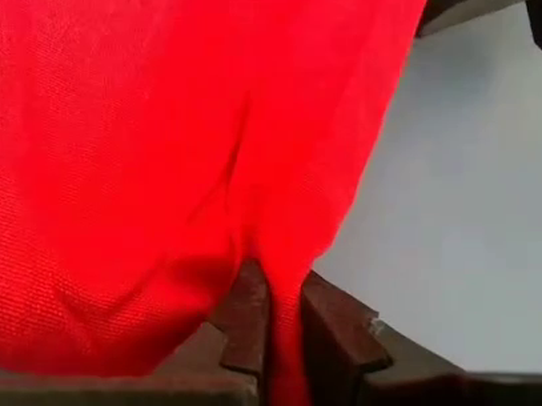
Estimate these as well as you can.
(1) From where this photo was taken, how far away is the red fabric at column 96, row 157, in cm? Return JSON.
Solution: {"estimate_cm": 11}
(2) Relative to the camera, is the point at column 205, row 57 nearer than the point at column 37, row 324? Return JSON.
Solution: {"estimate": false}
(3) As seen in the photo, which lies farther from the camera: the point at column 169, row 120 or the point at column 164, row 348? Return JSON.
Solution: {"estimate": "point at column 169, row 120"}
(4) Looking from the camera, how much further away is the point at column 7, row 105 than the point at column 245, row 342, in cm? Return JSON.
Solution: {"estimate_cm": 3}
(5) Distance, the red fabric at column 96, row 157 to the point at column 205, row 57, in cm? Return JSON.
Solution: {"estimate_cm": 5}
